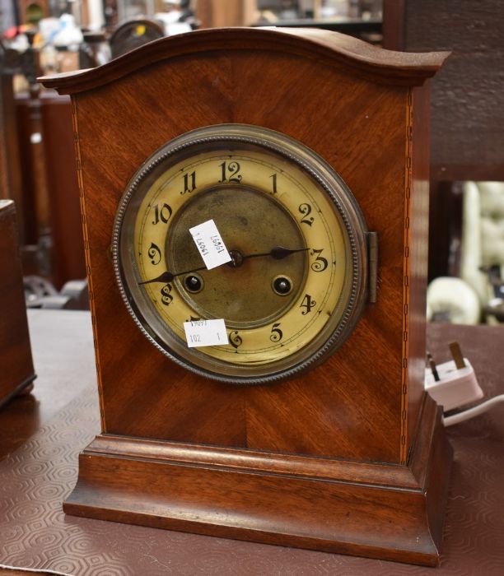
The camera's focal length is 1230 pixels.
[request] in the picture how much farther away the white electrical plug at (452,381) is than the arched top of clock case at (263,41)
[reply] approx. 7.4 inches
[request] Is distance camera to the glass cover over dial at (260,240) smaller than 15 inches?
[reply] no
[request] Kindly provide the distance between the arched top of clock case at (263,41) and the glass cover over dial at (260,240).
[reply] approx. 4.6 inches
